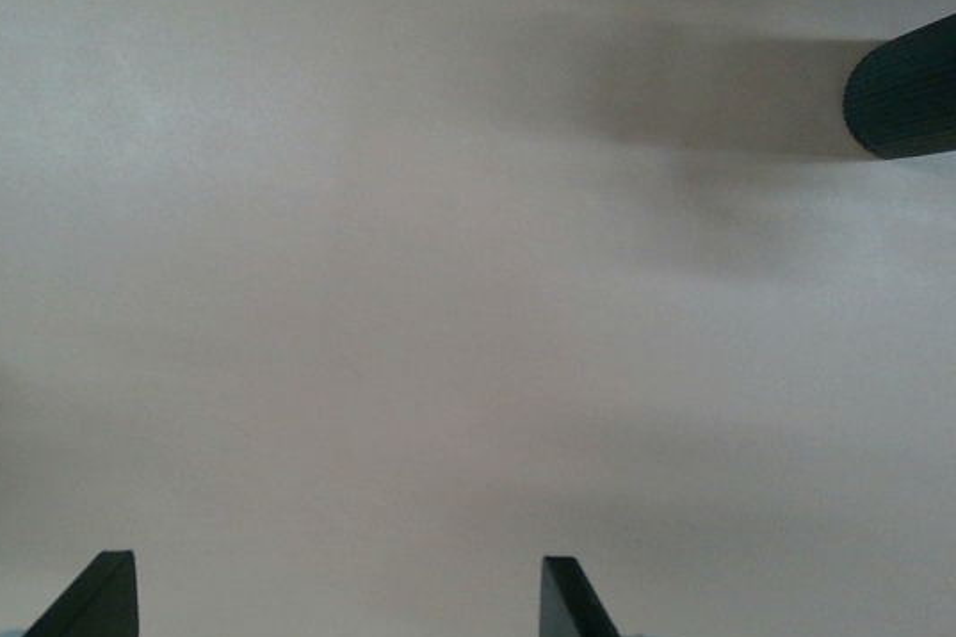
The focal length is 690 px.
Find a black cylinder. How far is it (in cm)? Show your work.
Pixel: (903, 88)
Edges: (899, 38), (899, 157)
Size in pixels = 157 − 38 = 119 px
Physical size ≈ 8.7 cm
Depth = focal length × physical size / size in pixels = 690 × 8.7 / 119 = 50.4 cm
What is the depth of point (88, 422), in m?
0.611
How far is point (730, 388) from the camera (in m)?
0.591
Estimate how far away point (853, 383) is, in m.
0.588
